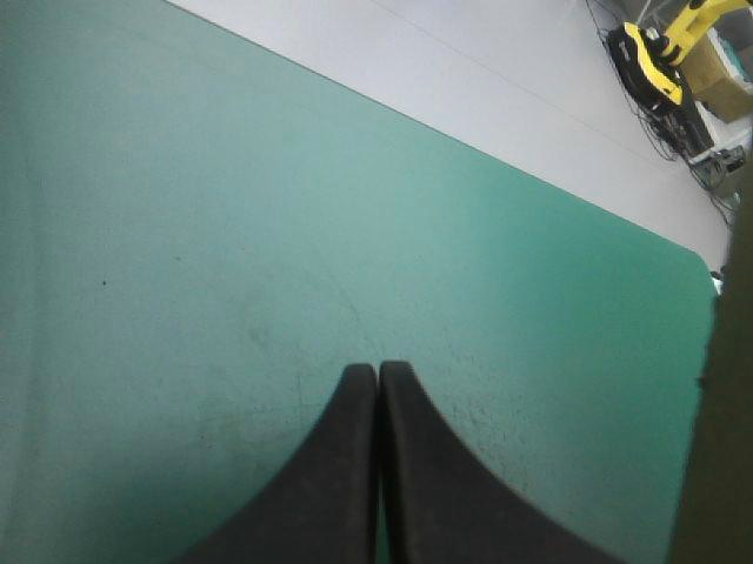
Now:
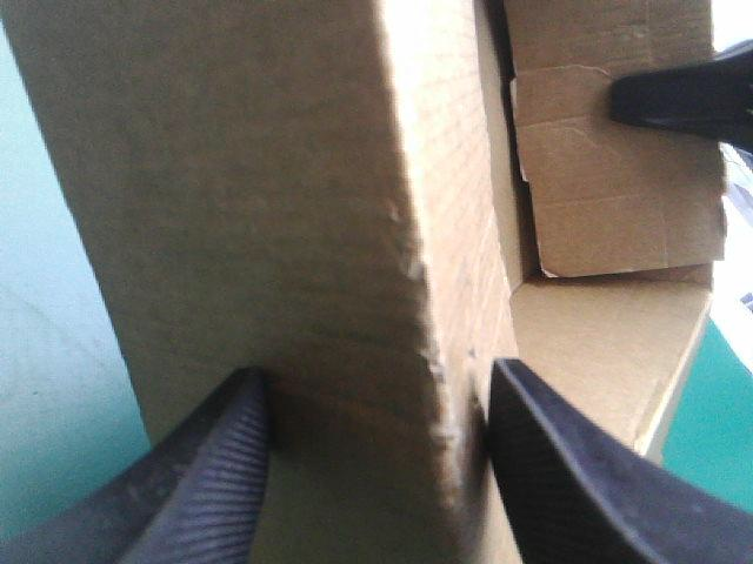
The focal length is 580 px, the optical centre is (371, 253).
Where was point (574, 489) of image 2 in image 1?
on the gripper
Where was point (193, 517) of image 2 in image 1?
on the gripper
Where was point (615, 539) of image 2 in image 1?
on the gripper
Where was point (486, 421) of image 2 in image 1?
on the gripper
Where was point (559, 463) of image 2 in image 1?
on the gripper
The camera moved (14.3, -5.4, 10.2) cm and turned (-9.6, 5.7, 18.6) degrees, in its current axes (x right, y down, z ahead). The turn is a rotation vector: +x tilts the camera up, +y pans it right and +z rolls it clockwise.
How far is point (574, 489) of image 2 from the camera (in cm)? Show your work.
Same point in image 1: it moves with the camera, so can't triangulate
Estimated depth ≈ 7.5 cm
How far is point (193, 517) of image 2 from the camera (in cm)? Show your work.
Same point in image 1: it moves with the camera, so can't triangulate
Estimated depth ≈ 7.5 cm
